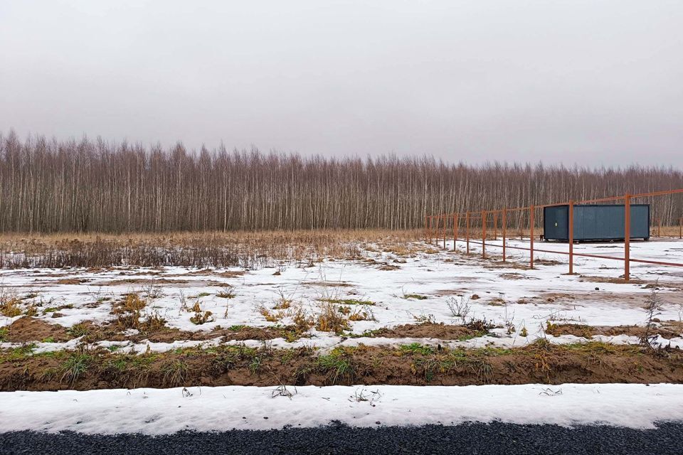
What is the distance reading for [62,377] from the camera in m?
2.88

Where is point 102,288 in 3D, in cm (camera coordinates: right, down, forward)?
(-433, 112, 651)

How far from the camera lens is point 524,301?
5492 millimetres

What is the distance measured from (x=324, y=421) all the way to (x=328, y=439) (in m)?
0.19

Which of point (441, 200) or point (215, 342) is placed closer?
point (215, 342)

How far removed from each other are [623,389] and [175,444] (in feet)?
10.1

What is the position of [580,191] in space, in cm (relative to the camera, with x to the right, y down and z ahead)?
(2734, -411, 4109)

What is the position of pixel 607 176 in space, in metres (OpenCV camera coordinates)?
(33.77, -6.46, 45.59)

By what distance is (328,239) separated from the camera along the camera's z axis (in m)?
18.7

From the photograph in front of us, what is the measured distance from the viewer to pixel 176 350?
11.3 ft

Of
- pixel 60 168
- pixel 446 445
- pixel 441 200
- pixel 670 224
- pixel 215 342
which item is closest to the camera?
pixel 446 445

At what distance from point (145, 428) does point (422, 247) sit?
15.2 m

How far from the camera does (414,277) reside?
320 inches

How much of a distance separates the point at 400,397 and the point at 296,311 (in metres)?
2.62

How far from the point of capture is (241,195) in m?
29.2

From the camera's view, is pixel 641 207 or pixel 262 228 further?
pixel 262 228

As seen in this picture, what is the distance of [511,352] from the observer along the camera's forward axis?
337 centimetres

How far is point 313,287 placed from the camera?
22.6 ft

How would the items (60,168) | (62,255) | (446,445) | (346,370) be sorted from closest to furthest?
1. (446,445)
2. (346,370)
3. (62,255)
4. (60,168)

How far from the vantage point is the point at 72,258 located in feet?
35.1

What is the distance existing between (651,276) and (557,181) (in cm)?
3748

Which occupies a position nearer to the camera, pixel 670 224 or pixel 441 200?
pixel 441 200

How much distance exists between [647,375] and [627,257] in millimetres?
5161
